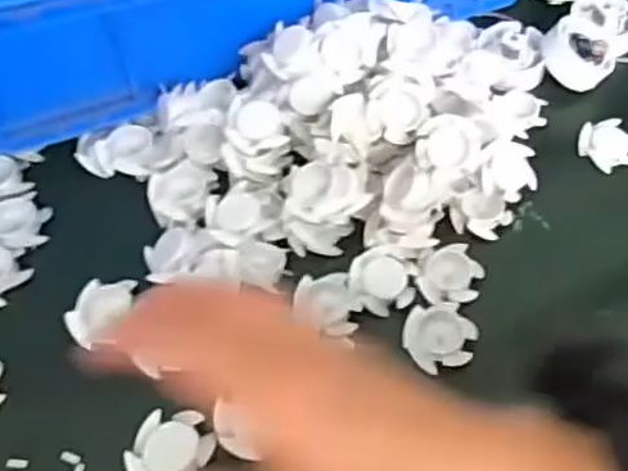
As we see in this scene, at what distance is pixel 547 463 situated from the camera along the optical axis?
238 mm

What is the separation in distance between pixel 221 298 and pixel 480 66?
0.318 metres

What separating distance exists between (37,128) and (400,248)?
246mm

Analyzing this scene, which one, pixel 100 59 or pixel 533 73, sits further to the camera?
pixel 533 73

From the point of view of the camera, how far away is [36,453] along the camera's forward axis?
427 millimetres

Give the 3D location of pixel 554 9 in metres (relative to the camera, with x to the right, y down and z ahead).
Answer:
(0.199, -0.188, 0.572)

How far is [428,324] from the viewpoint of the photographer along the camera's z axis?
1.426ft

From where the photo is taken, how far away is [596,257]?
1.709ft

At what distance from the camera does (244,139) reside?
0.476 metres

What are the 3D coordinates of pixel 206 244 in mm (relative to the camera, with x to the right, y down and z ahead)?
(-62, 4, 467)

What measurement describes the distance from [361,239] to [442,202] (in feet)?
0.193

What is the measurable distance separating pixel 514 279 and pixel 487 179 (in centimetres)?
11.8

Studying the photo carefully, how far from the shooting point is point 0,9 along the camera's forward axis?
0.433 metres

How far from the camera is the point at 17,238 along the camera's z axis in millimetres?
489

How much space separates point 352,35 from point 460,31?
0.111 meters

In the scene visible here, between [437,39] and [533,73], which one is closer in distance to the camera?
[437,39]

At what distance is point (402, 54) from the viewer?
47.7 cm

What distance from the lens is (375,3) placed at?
49.4 centimetres

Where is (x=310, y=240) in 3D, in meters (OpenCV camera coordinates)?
(-0.001, 0.002, 0.459)

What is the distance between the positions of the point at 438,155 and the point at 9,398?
270 mm
